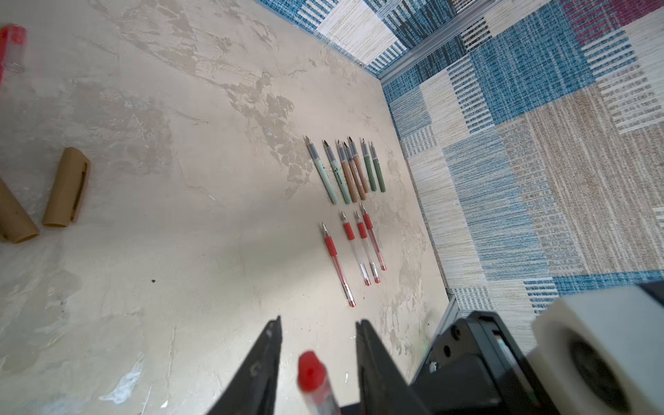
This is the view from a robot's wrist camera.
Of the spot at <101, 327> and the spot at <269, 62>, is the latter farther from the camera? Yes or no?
yes
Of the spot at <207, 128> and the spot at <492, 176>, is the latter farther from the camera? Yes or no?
yes
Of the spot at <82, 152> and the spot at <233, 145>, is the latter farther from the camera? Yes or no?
yes
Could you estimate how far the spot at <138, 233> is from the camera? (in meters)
0.207 metres
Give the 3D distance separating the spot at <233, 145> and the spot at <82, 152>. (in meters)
0.145 metres
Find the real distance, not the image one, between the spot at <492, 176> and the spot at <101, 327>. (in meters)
0.835 metres
